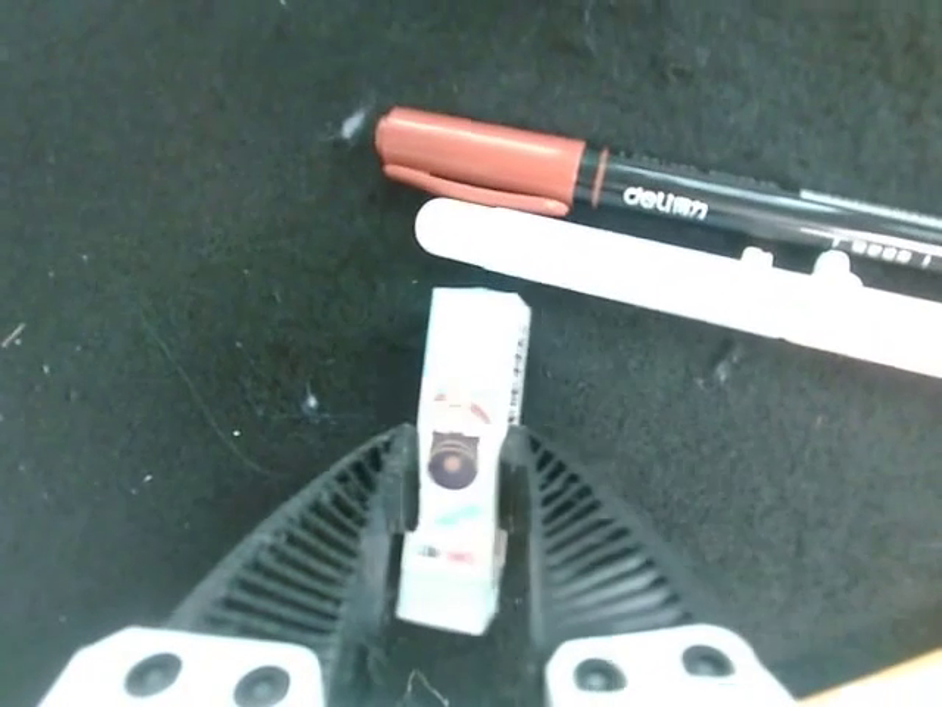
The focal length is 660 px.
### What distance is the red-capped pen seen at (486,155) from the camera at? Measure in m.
0.133

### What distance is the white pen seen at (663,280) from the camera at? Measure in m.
0.128

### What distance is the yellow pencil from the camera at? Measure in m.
0.122

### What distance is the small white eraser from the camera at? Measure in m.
0.129

